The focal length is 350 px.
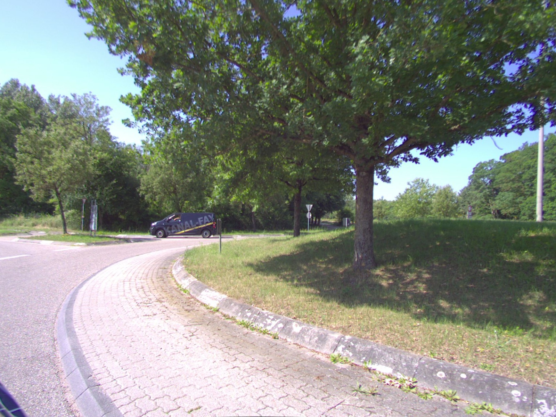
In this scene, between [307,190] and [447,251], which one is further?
[307,190]

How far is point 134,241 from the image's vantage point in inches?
853

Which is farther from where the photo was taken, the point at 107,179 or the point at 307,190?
the point at 107,179

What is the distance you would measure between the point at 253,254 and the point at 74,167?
584 inches

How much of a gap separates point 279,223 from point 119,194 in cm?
1680

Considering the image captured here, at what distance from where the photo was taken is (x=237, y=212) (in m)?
35.6

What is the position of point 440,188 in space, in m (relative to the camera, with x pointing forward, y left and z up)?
(45.73, -20.92, 2.54)

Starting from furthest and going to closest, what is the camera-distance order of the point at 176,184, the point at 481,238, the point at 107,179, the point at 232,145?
the point at 107,179, the point at 176,184, the point at 481,238, the point at 232,145

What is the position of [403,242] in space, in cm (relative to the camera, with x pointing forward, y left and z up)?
(846, -299, -78)

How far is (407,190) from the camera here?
48.2 metres

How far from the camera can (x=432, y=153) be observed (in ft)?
22.4

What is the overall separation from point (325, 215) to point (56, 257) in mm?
69087

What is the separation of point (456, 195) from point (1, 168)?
51.9 meters

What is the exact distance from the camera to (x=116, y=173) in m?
34.0

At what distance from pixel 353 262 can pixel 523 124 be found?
402 cm

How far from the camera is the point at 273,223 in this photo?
127 feet

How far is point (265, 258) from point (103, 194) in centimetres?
2541

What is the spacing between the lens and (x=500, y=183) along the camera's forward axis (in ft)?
230

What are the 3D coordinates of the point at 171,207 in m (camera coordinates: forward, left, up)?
(35.25, 11.05, 0.08)

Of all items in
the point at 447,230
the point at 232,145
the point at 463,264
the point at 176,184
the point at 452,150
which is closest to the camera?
the point at 232,145

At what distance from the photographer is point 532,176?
62715 mm

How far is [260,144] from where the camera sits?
777cm

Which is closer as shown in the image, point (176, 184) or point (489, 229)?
point (489, 229)
